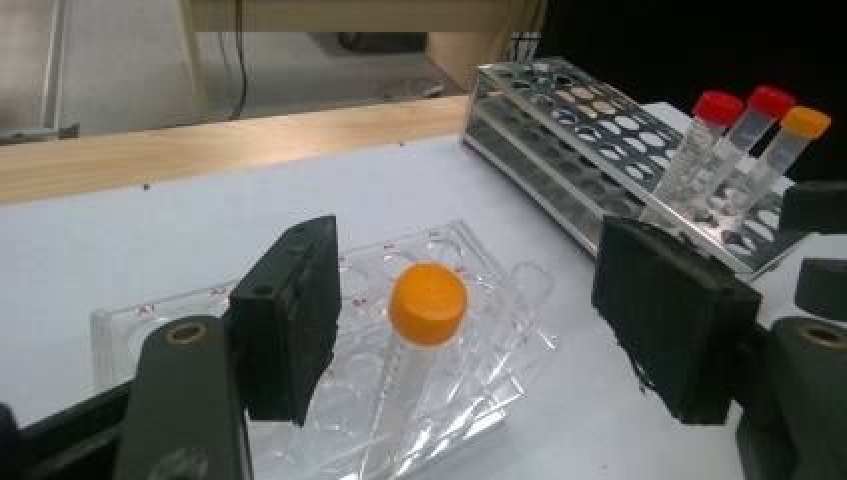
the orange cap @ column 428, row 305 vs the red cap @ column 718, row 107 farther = red cap
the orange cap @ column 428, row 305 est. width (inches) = 0.7
